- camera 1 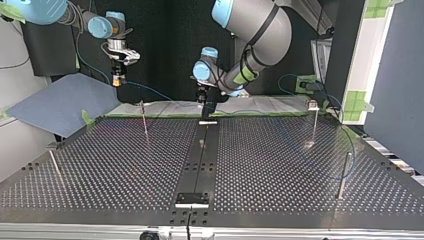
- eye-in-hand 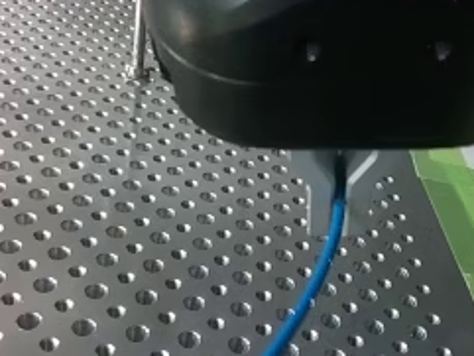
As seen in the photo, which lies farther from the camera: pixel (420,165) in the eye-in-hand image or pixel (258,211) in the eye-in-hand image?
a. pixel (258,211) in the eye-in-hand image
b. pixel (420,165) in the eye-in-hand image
b
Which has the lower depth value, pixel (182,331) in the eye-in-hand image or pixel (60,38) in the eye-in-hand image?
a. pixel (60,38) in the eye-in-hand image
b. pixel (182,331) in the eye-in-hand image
b
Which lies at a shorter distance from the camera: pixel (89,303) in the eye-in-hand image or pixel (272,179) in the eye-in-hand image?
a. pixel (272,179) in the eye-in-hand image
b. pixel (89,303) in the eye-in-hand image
b
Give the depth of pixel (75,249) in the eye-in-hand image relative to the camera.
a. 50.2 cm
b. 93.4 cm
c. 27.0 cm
c
